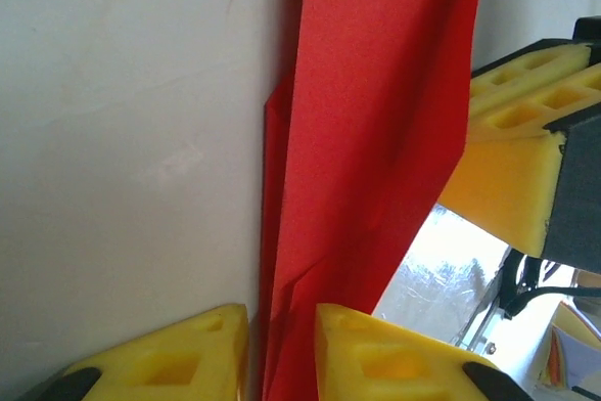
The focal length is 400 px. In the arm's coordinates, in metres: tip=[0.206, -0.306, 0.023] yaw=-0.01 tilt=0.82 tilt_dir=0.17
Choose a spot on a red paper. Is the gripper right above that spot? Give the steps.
Red paper: pixel (376, 134)
Going straight down, the gripper lands at: (266, 315)
Offset right in the image ≈ 0.042 m
Offset up in the image ≈ 0.037 m
Image right, in the arm's axes = (cos(yaw), sin(yaw)) = (cos(-0.01), sin(-0.01)) = (1.000, -0.010)
Image up, in the arm's axes = (-sin(yaw), cos(yaw)) = (0.010, 1.000)
Move = offset right * image right + offset up * image up = 0.042 * (1.000, -0.010) + 0.037 * (0.010, 1.000) = (0.042, 0.037) m
Target = tip + move = (0.206, -0.306) + (0.042, 0.037) = (0.248, -0.269) m
Length of the move = sqrt(0.042^2 + 0.037^2) = 0.056 m
Lined up (within 0.02 m)? 0.056 >= 0.02, so no
